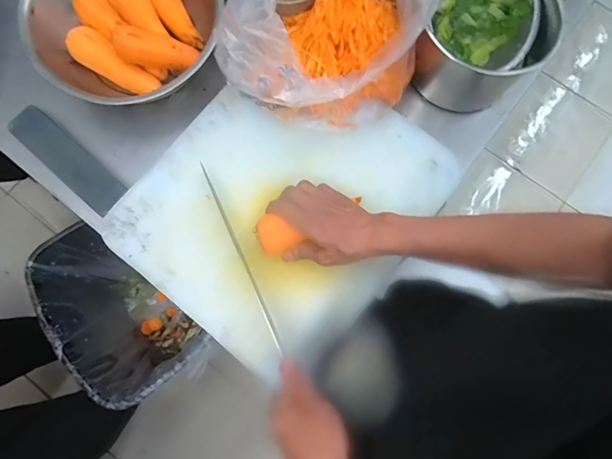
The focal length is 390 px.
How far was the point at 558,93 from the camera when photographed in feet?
4.654

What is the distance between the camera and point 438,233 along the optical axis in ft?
1.354

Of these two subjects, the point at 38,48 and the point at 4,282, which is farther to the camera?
the point at 4,282

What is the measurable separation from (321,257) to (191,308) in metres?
0.181

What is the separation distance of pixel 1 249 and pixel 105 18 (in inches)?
44.24

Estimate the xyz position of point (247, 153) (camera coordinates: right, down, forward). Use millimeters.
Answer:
(-82, -106, 549)

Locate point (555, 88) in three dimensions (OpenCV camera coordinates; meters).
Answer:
(0.897, -0.508, 1.419)

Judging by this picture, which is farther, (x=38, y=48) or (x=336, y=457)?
(x=38, y=48)

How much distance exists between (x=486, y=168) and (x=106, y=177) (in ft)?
4.037

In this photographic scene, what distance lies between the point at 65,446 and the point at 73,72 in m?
1.039

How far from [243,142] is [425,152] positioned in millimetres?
251

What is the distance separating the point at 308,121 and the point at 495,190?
1.039 m

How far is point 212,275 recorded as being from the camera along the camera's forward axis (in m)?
0.508

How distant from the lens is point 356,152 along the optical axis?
0.552 metres

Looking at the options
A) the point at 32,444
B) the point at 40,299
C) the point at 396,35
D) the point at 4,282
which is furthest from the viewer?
the point at 4,282

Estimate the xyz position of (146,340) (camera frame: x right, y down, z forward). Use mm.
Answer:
(-459, 320, 1135)

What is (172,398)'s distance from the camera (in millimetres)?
1319

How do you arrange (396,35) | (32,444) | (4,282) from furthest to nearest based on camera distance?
(4,282) > (32,444) > (396,35)

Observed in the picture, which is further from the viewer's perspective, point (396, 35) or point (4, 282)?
point (4, 282)

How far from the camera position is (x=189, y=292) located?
0.505m

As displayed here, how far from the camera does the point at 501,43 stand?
518 mm

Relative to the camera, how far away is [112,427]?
120.0 cm

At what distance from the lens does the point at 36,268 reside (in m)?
0.853
